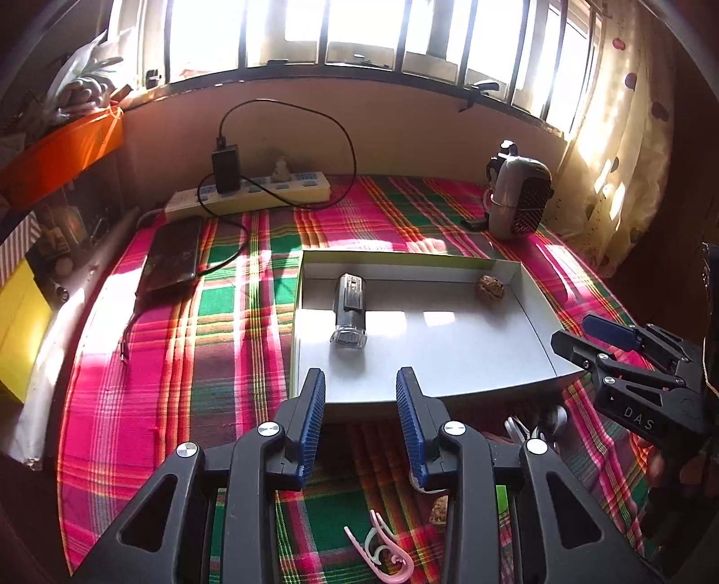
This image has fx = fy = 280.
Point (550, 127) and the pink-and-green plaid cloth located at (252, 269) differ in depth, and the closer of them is the pink-and-green plaid cloth located at (252, 269).
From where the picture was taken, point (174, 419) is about 157 mm away.
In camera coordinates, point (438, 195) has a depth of 478 mm.
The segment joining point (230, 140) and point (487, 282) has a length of 464 mm.
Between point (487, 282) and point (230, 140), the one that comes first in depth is point (487, 282).
